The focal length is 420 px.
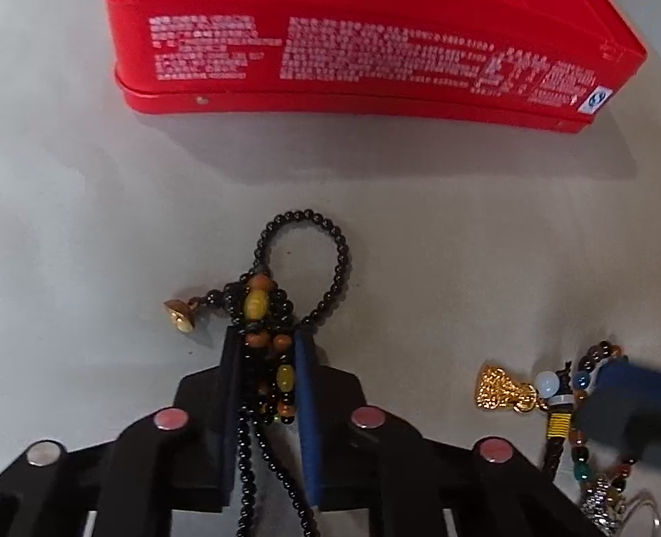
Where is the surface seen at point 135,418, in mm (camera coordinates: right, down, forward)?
(-55, 45, 108)

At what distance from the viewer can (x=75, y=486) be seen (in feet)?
0.203

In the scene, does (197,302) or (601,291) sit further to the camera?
(601,291)

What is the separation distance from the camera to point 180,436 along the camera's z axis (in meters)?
0.074

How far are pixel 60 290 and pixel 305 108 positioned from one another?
11.3 cm

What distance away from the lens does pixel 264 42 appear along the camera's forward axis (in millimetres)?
121

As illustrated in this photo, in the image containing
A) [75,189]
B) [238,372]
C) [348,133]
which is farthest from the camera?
[348,133]

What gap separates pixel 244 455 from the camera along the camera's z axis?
11.2 centimetres

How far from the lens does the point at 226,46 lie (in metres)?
0.119

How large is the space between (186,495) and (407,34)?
0.481ft

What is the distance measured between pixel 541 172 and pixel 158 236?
6.88 inches

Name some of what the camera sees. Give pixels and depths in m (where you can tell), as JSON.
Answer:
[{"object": "red tin box", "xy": [335, 59], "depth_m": 0.134}, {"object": "black bead necklace", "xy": [339, 258]}]

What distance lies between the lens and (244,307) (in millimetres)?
118

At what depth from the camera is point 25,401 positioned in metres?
0.098

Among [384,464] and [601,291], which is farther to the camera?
[601,291]

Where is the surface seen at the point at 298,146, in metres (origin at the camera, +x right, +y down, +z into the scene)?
(-0.012, -0.046, 0.153)

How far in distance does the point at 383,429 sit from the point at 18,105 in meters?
0.176

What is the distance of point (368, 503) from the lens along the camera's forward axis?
0.072m
